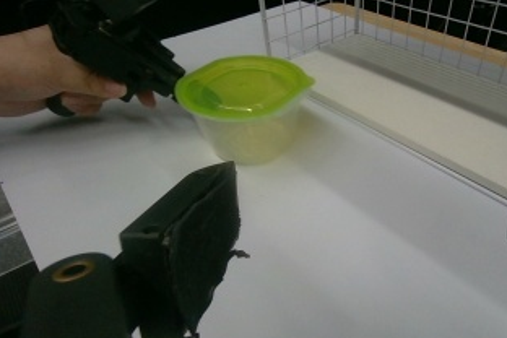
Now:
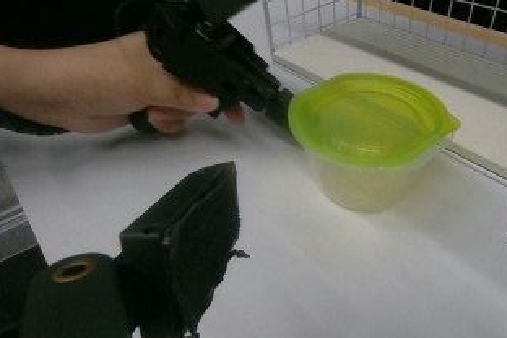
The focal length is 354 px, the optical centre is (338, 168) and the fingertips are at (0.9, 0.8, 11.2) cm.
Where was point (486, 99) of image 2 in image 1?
[481, 117]
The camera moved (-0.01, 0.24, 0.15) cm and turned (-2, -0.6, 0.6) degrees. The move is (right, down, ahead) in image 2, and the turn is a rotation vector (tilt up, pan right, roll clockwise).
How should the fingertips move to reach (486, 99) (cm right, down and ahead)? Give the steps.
Same point in image 1: (481, 117)
Lens distortion: small
Corrected for the turn = (481, 117) rotated by (2, 0.6, -0.6) degrees = (486, 103)
Disparity in y = 103 - 99 = 4 px, too small to triangulate
Depth by eye ~ 33.3 cm
Right of the camera ~ 14.1 cm
Down from the camera ~ -6.5 cm
Offset = (right, down, depth) - fingertips = (14.1, -6.5, 33.3) - (0.9, 0.8, 11.2) = (13.2, -7.3, 22.1) cm
Would the fingertips close on that exact spot? no
